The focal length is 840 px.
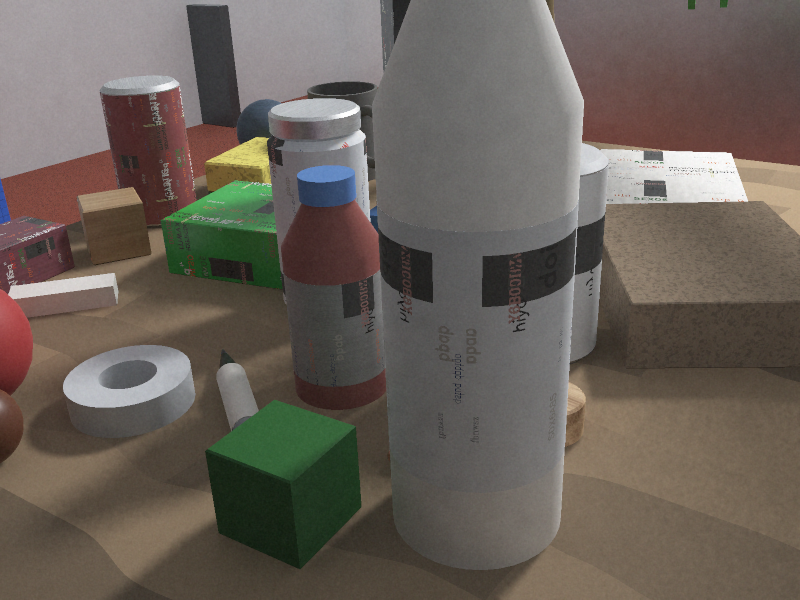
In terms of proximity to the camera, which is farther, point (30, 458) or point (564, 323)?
point (30, 458)

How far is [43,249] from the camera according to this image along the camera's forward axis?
63.6 cm

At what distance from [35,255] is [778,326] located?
51.5cm

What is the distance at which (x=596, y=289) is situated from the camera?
0.486 meters

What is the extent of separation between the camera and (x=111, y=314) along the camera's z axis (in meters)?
0.585

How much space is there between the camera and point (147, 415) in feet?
1.466

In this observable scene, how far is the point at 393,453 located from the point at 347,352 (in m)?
0.104

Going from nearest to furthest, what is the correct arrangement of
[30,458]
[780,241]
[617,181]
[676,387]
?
[30,458] < [676,387] < [780,241] < [617,181]

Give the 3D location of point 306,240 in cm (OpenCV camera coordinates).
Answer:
(-4.8, -3.0, 42.9)

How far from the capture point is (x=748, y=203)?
2.019ft

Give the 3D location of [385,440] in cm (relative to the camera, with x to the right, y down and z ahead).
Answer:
(-0.8, 7.3, 43.6)

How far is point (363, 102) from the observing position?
2.654 ft

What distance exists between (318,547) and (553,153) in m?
0.195

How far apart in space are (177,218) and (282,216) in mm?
128

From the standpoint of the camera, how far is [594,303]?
488 mm

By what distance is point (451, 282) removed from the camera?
295 mm

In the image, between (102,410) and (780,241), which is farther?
(780,241)
